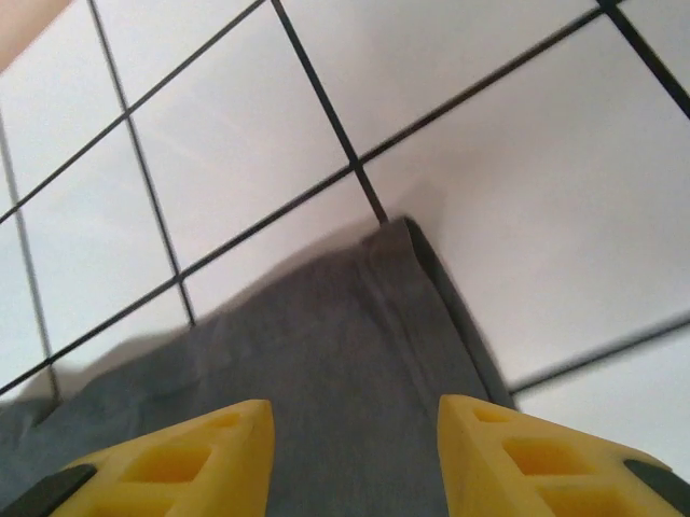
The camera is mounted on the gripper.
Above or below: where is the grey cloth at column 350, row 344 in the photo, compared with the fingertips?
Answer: Above.
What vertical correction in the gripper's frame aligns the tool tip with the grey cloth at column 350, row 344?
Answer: Down: 2.7cm.
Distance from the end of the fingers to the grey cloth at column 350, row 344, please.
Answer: 6.9cm.
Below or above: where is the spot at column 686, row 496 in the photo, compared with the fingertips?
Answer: Below.
